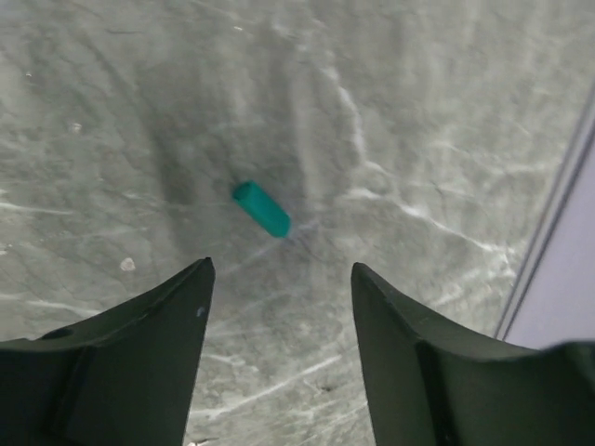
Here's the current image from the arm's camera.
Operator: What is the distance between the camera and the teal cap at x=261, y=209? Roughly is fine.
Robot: That's 6 in.
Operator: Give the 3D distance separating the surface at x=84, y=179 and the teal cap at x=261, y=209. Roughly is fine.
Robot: Straight line: 3 in.
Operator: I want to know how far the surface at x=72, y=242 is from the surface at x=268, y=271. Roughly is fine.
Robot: They're about 4 in apart.
